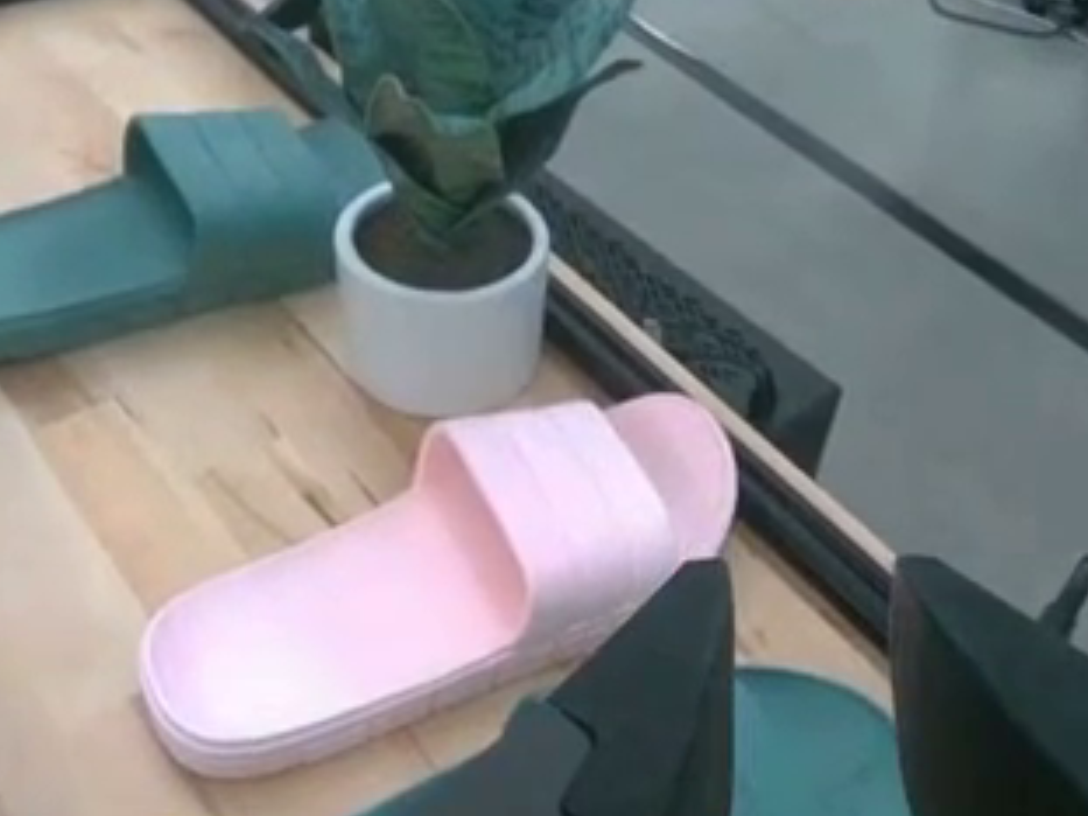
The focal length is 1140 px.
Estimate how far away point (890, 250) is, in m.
2.100
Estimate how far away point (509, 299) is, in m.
0.501
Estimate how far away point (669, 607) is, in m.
0.092
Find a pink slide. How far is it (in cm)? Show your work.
Position in the image: (571, 499)
Edges: (142, 684), (731, 452)
Span in the image = √((731 - 142)² + (684 - 452)²) = 633 px
Actual span ≈ 24.3 cm
Depth = focal length × actual span / span in the image = 1140 × 24.3 / 633 = 43.8 cm
